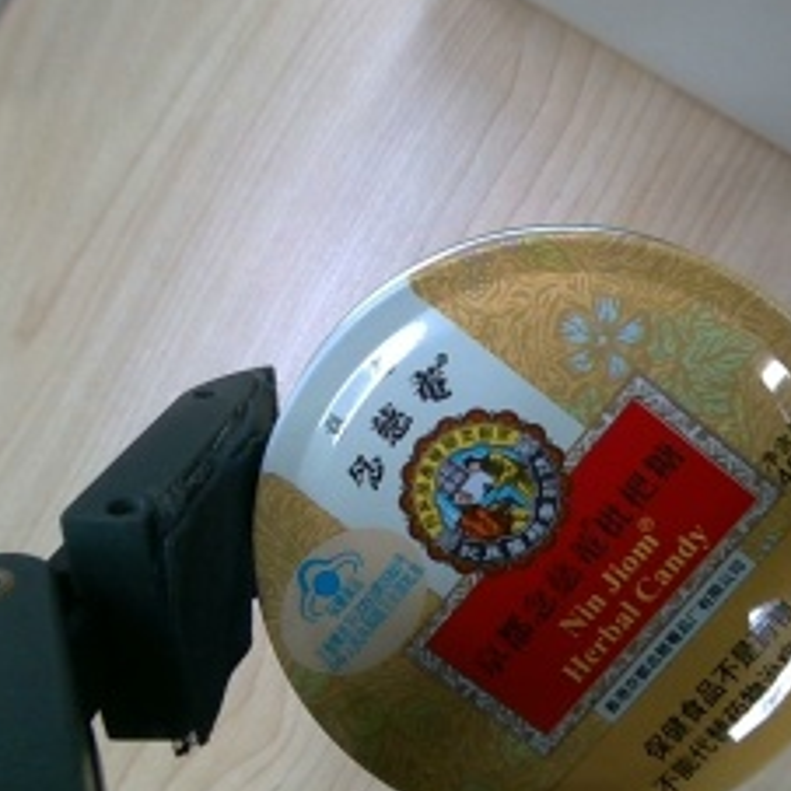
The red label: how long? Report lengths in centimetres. 4cm.
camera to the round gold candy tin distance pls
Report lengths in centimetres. 8cm.
